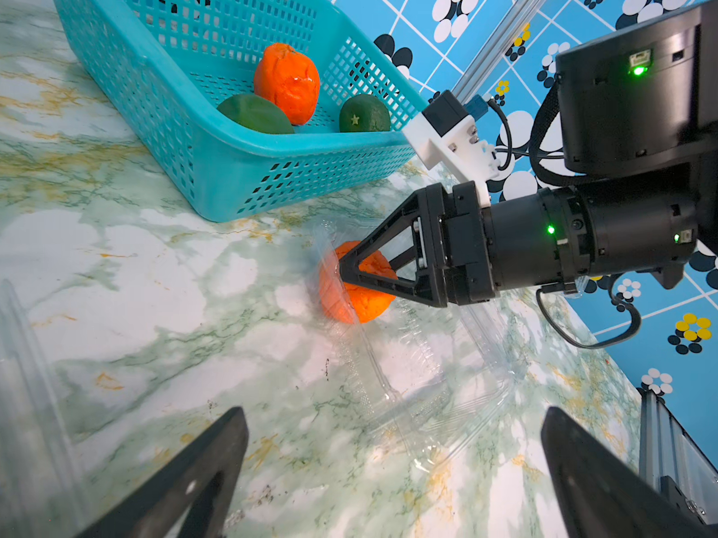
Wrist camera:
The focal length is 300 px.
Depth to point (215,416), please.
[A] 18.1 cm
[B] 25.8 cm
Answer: A
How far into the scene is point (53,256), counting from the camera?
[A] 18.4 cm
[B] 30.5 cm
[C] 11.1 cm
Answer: A
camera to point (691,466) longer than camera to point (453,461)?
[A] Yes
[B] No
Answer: A
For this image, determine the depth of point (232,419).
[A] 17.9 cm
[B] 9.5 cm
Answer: B
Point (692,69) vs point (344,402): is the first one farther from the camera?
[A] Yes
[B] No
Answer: B
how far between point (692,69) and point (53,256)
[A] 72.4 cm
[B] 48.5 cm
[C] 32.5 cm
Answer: C
